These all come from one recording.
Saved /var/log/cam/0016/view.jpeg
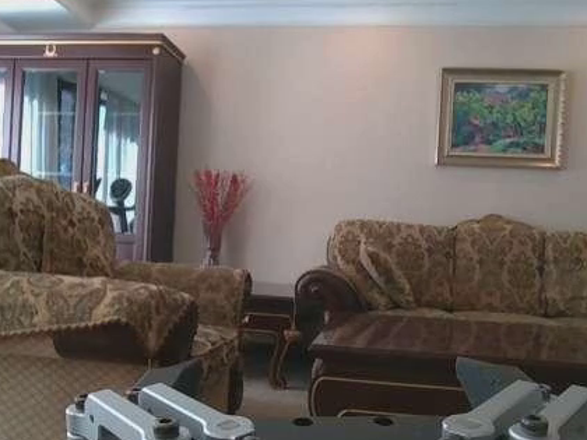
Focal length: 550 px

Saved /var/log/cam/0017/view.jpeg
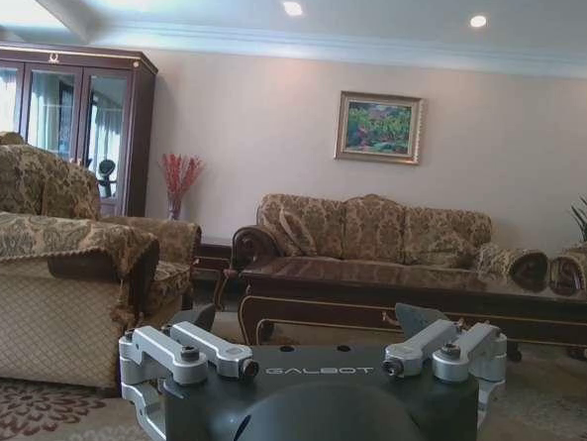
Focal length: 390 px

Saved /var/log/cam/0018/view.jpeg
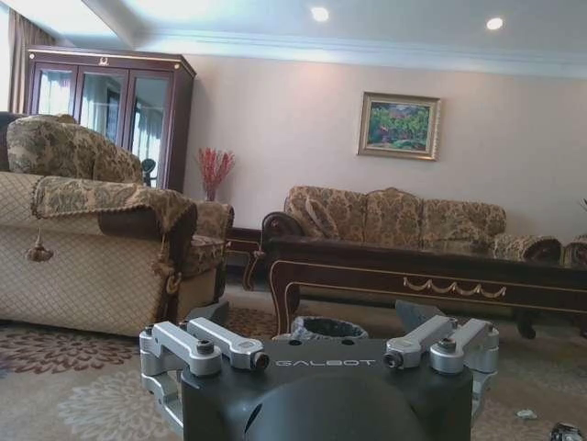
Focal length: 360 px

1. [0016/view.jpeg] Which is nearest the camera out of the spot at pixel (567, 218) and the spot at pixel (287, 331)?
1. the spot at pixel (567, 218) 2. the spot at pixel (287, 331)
2.
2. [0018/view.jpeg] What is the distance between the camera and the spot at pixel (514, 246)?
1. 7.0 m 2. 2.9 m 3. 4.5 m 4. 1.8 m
2.
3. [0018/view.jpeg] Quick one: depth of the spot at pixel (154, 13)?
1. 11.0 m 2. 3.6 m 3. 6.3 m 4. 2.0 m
2.
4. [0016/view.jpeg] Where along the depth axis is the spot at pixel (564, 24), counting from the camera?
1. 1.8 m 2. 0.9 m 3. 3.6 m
3.
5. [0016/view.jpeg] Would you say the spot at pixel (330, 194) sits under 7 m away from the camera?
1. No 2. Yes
2.
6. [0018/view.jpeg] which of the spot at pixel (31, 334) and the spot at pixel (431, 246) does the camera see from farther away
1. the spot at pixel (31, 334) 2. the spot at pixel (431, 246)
2.
